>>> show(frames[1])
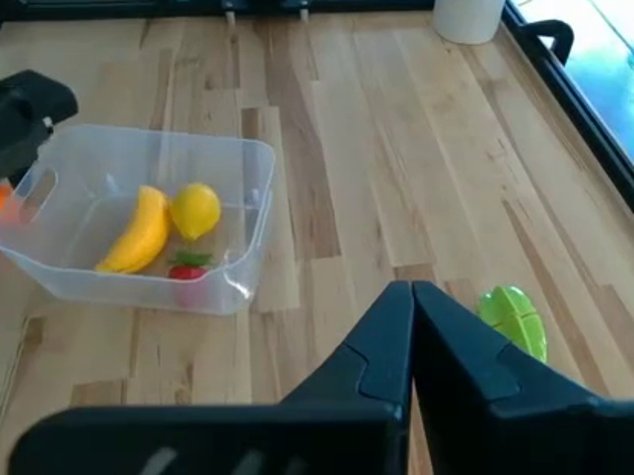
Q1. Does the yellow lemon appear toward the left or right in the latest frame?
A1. left

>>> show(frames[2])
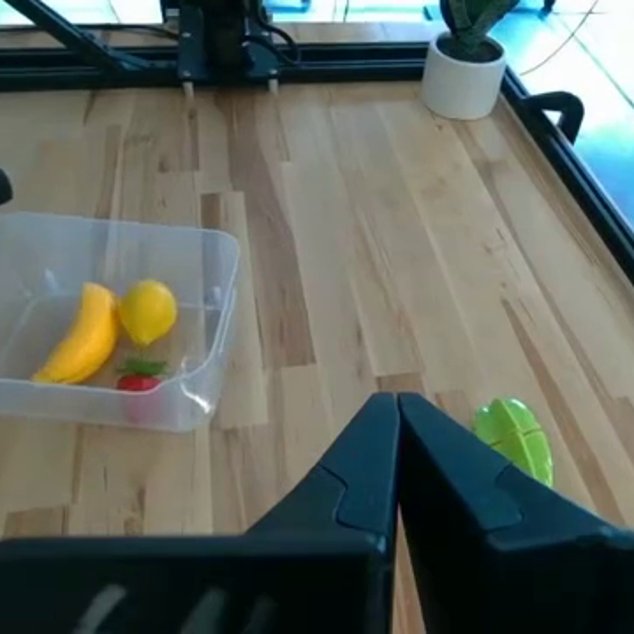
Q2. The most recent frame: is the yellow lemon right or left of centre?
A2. left

